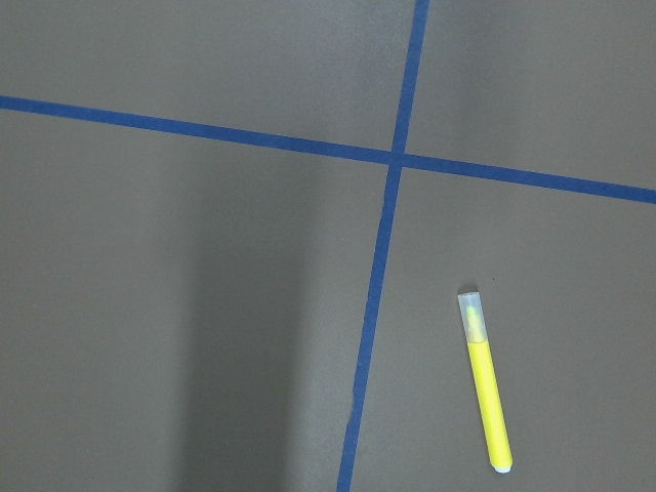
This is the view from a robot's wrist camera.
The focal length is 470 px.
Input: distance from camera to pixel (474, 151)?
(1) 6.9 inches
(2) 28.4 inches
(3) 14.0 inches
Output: 3
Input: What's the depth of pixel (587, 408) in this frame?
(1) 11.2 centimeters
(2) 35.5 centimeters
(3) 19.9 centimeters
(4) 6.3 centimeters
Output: 2
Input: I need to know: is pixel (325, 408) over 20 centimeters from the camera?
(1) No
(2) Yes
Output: 2
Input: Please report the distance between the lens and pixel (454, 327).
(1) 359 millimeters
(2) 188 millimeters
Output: 1
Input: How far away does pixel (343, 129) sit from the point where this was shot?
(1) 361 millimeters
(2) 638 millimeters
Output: 1
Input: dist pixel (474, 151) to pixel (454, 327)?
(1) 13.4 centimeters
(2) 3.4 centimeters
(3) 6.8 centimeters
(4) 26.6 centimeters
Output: 1
